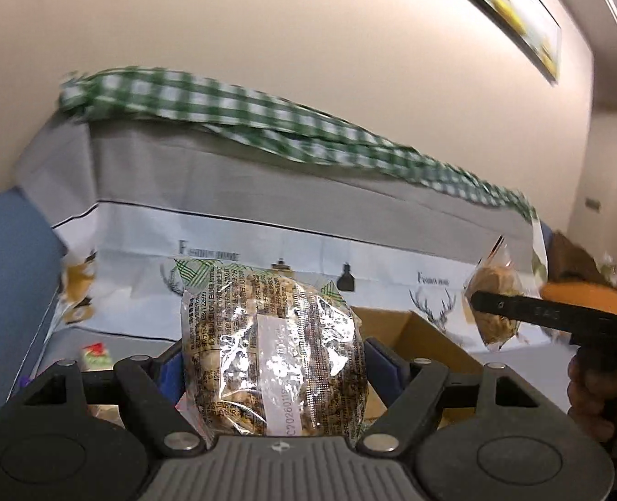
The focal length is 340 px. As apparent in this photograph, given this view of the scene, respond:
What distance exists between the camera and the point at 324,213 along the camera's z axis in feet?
2.506

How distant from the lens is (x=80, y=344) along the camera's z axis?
1.279 ft

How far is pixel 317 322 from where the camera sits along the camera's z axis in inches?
5.22

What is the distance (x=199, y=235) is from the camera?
0.640 m

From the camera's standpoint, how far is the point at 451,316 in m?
0.903

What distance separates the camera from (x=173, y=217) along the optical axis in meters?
0.608

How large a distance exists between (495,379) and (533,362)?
1008 mm

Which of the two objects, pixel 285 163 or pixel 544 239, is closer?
pixel 285 163

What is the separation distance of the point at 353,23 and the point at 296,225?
64.6 centimetres

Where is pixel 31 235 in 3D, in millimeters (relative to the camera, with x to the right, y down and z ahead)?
(-379, -26, 352)

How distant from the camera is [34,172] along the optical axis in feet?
1.440

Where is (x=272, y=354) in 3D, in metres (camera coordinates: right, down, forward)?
(-0.013, 0.037, 0.116)

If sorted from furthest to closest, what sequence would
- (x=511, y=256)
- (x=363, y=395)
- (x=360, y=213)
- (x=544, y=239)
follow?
(x=544, y=239), (x=511, y=256), (x=360, y=213), (x=363, y=395)

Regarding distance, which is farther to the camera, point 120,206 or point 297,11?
point 297,11

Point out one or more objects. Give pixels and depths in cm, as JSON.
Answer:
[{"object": "open brown cardboard box", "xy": [411, 344], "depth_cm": 55.7}, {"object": "plain cream wall", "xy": [292, 24], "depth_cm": 76.6}, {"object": "rumpled green-and-white checked cloth", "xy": [247, 111], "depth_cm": 65.2}]

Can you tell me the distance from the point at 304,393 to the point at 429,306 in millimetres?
849

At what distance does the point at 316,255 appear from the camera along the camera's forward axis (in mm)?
755

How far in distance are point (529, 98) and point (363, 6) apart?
982 mm
